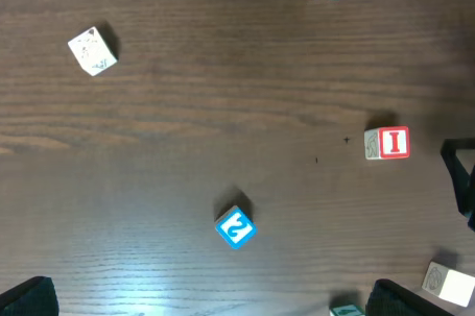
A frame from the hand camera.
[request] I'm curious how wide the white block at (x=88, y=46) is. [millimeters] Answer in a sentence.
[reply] The real-world width of the white block at (x=88, y=46) is close to 31 millimeters.
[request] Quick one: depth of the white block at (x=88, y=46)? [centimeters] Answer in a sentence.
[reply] From where the picture was taken, the white block at (x=88, y=46) is about 31.9 centimeters away.
